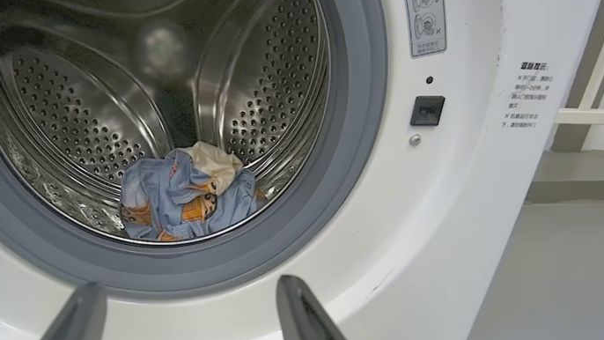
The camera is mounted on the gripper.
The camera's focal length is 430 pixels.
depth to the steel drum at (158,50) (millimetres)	584
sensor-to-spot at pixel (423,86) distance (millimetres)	331
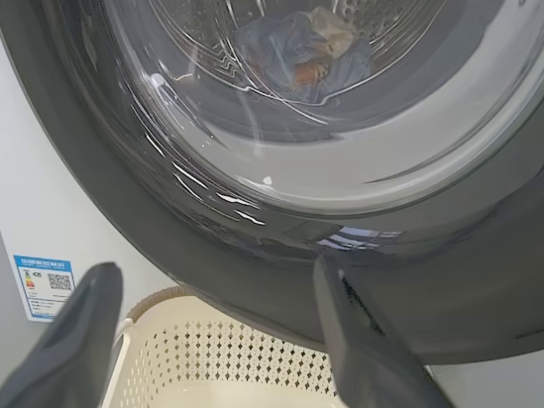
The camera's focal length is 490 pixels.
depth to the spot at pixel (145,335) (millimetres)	492
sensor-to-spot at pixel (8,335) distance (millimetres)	585
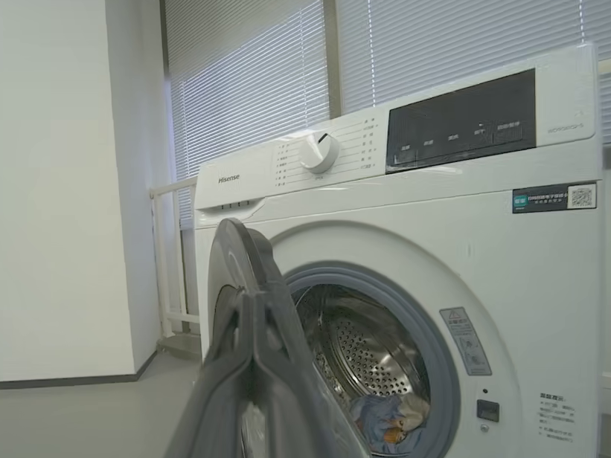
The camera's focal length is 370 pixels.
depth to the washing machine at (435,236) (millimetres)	435
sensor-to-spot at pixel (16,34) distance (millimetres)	1275
